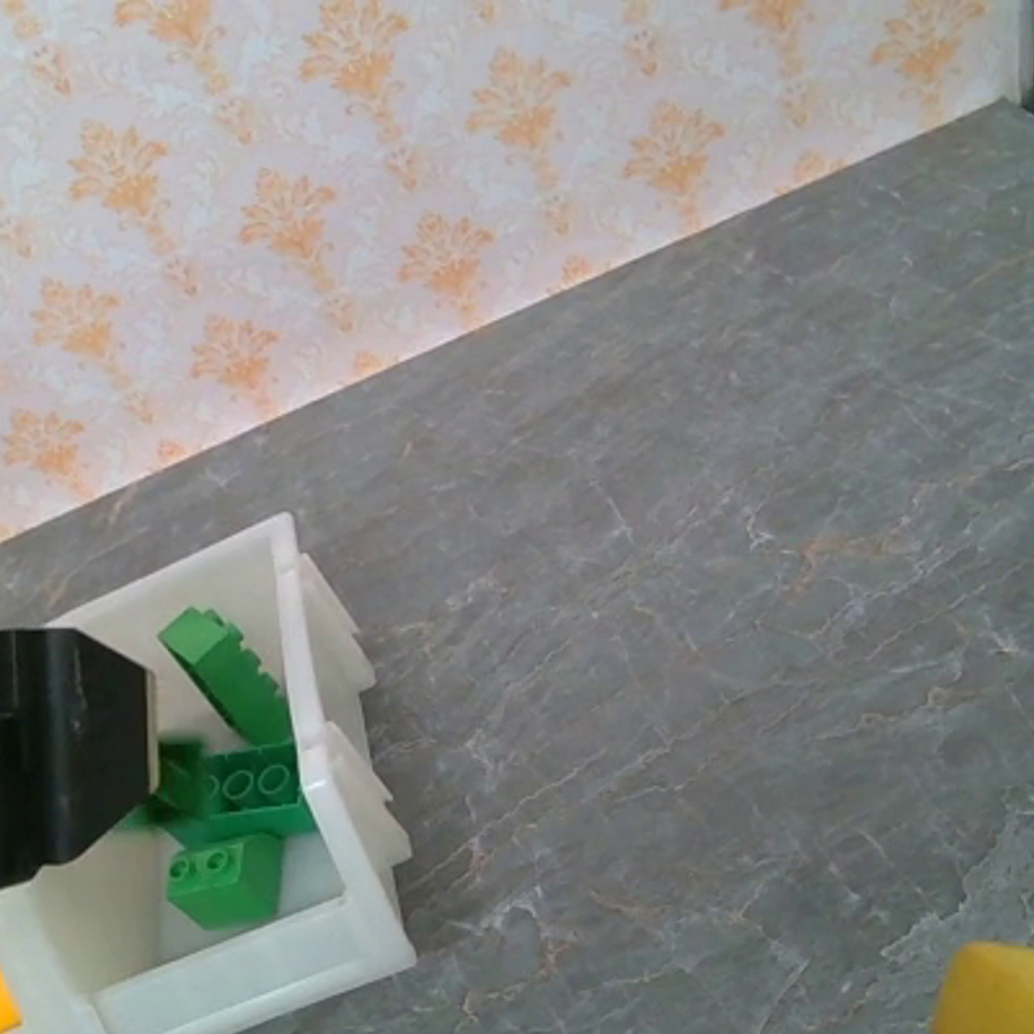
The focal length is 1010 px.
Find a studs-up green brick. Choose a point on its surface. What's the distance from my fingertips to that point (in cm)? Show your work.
Where the fingertips would meet: pixel (430, 992), depth: about 9.3 cm
Studs-up green brick: pixel (223, 885), depth: about 36.5 cm
Ahead = object depth - fingertip depth = 36.5 - 9.3 = 27.2 cm
Right of the fingertips: about -7.4 cm
Down from the fingertips: about 6.4 cm
Distance = sqrt(ahead^2 + right^2 + down^2) = sqrt(27.2^2 + (-7.4)^2 + 6.4^2) = 28.9 cm
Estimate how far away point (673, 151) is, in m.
0.572
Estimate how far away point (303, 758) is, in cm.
32.2
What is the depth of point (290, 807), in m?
0.384
